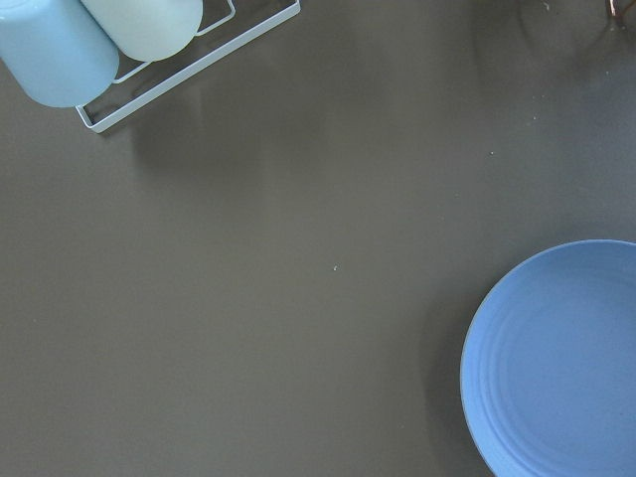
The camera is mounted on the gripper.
the point at (x=207, y=450) depth from viewpoint = 396 mm
measured distance the point at (x=207, y=450) to the point at (x=527, y=103) = 412 mm
line length the point at (x=486, y=312) to the point at (x=96, y=209) = 354 mm
the point at (x=96, y=209) z distance from camera = 425 mm
